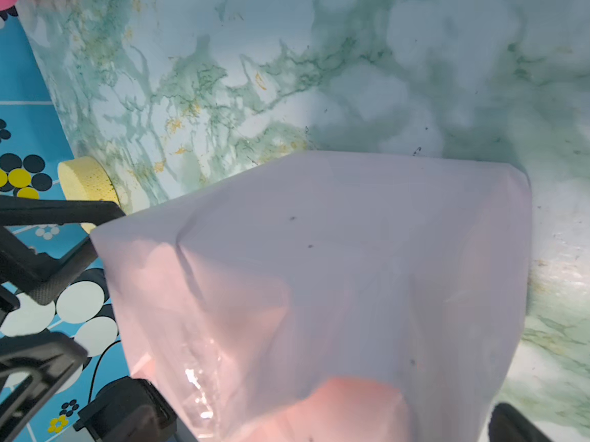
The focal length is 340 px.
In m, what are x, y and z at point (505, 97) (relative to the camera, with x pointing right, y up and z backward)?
(0.094, 0.051, -0.148)

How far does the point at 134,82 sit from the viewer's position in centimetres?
34.7

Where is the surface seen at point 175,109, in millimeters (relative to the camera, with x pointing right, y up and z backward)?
(-107, 94, -319)

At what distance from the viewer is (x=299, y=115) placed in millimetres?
228

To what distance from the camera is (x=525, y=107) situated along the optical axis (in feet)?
0.474

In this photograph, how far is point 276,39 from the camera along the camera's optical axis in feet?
0.711

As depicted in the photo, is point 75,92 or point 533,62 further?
point 75,92

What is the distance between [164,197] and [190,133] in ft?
0.352

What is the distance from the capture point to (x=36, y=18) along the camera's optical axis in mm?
442

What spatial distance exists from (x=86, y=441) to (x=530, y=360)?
462mm

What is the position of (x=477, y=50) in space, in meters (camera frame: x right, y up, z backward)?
(0.081, 0.071, -0.149)

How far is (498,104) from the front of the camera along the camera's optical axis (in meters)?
0.151

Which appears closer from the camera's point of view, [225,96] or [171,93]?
[225,96]

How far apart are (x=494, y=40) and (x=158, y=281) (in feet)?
0.532

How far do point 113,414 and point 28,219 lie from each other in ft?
1.117

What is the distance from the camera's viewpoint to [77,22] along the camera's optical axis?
37.9cm

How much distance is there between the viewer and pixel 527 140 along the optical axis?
5.84 inches

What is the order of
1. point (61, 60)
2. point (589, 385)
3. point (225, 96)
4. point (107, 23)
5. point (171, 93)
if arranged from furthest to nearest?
1. point (61, 60)
2. point (107, 23)
3. point (171, 93)
4. point (225, 96)
5. point (589, 385)

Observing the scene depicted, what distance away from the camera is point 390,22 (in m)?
0.169

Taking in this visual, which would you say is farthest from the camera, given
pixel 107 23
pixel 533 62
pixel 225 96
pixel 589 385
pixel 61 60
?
pixel 61 60

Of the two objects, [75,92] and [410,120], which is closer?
[410,120]

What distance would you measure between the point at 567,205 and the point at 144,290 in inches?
7.02

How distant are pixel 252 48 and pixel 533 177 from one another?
18.2cm
